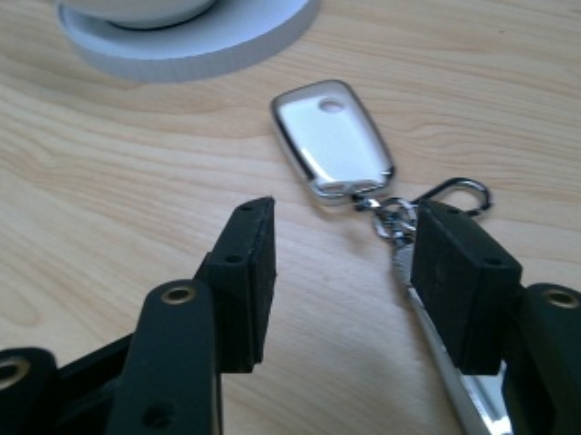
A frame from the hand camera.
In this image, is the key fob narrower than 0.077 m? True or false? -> true
